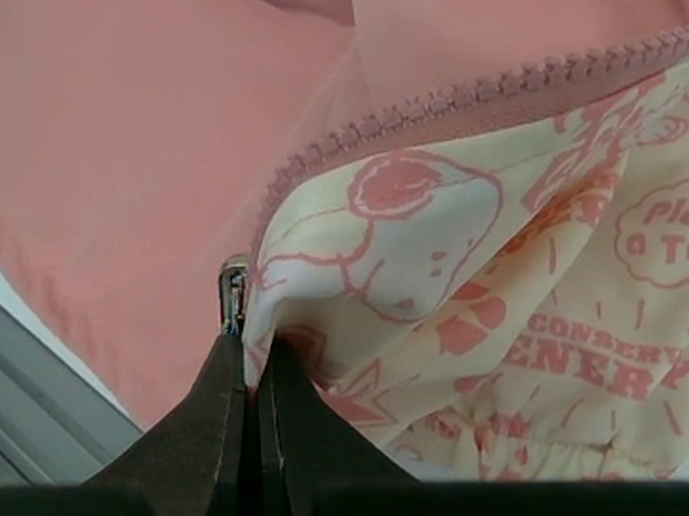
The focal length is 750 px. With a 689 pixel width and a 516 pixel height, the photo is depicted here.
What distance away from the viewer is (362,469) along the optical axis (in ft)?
0.273

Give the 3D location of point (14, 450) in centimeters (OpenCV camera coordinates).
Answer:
(-17.0, 9.9, 37.2)

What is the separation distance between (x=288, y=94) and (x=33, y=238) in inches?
5.82

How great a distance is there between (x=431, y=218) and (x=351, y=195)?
0.047 feet

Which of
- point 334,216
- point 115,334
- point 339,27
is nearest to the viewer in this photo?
point 334,216

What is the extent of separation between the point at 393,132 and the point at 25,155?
283 millimetres

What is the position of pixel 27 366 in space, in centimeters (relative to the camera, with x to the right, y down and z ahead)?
(-16.0, 5.5, 36.5)

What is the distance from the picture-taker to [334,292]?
0.120 m

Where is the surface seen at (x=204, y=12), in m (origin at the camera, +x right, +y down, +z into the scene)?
(-0.060, -0.104, 0.312)

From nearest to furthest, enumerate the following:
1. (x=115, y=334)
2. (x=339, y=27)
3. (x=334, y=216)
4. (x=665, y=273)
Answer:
(x=334, y=216) < (x=665, y=273) < (x=339, y=27) < (x=115, y=334)

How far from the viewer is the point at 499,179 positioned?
128 millimetres

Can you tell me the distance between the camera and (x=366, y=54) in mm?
233

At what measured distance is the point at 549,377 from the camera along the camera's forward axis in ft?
0.773

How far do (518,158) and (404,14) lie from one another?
0.111 metres

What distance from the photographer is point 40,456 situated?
363 mm

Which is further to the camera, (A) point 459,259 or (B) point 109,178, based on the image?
(B) point 109,178

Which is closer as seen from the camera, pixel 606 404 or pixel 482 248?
pixel 482 248

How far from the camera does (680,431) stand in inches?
8.85

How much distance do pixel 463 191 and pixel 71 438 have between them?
29.3 centimetres

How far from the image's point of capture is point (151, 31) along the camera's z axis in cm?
32.4

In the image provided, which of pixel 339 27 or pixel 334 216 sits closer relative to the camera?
pixel 334 216

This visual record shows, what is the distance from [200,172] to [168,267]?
0.142ft

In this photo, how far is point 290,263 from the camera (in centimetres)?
11.6
